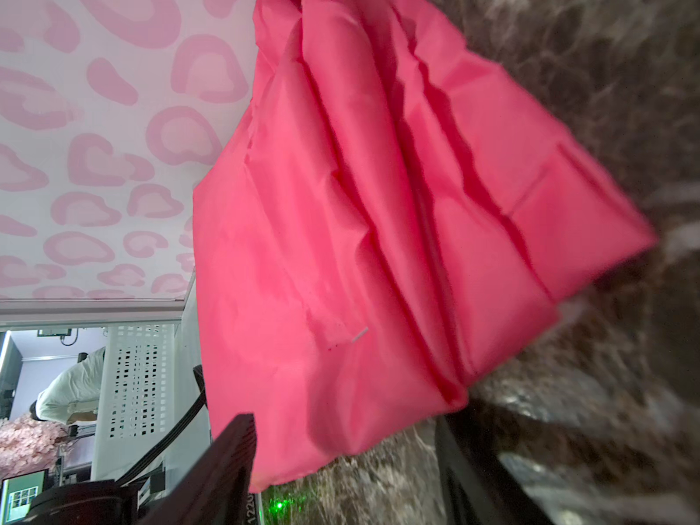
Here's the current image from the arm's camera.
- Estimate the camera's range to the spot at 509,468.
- 0.08 m.
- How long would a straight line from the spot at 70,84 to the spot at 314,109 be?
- 0.27 m.
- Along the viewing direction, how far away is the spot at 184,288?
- 0.51 m.
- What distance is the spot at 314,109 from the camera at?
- 0.12 m.
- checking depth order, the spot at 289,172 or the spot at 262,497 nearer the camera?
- The spot at 289,172.
